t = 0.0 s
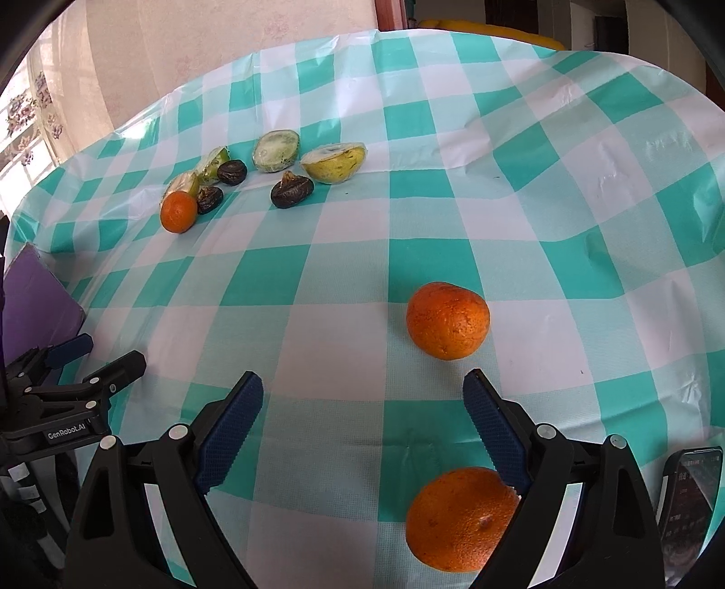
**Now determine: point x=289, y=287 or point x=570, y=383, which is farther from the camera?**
Point x=289, y=287

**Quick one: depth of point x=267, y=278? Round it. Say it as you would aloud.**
Eighteen centimetres

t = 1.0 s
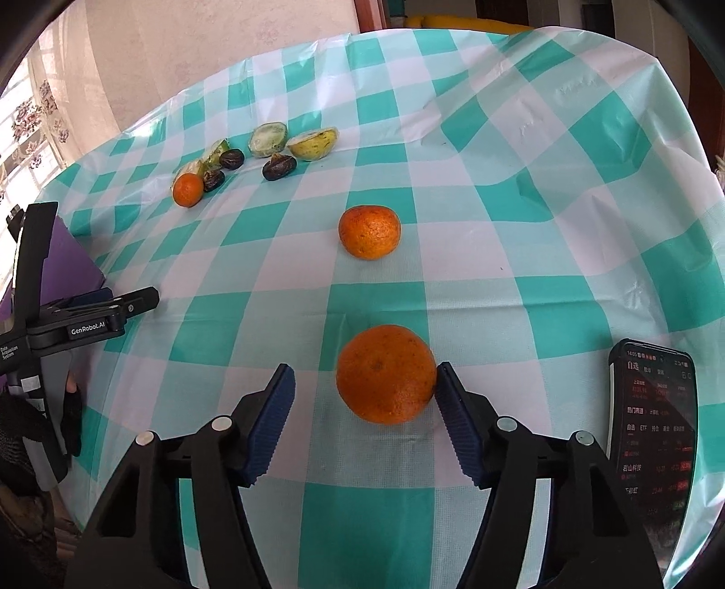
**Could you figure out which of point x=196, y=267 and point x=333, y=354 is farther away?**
Point x=196, y=267

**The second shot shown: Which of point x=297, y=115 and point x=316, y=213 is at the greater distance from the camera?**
Point x=297, y=115

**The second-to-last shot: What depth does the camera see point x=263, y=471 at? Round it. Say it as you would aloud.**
Eleven centimetres

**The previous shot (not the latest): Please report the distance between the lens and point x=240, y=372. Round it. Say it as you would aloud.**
Fourteen centimetres

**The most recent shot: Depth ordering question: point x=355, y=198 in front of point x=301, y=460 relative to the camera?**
No

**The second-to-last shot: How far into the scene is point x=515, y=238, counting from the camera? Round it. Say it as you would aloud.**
Eighteen centimetres

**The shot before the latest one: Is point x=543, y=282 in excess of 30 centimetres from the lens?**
No

